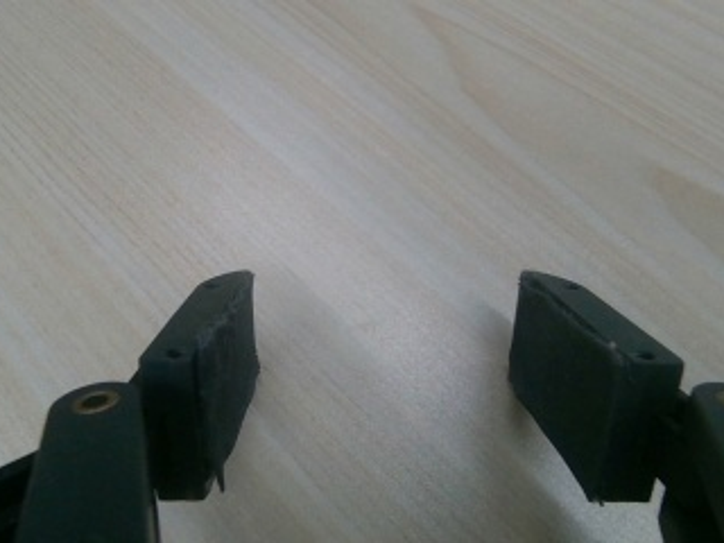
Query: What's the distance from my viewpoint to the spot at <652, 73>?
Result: 5.8 in.
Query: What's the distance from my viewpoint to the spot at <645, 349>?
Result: 2.7 in.
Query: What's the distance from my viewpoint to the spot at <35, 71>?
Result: 5.8 in.
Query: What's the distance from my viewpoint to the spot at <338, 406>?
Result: 4.2 in.
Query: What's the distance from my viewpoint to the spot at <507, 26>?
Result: 6.1 in.
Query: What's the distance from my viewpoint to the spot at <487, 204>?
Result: 5.1 in.
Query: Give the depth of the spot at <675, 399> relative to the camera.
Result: 2.6 in.
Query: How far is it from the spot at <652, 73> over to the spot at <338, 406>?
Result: 5.2 in.
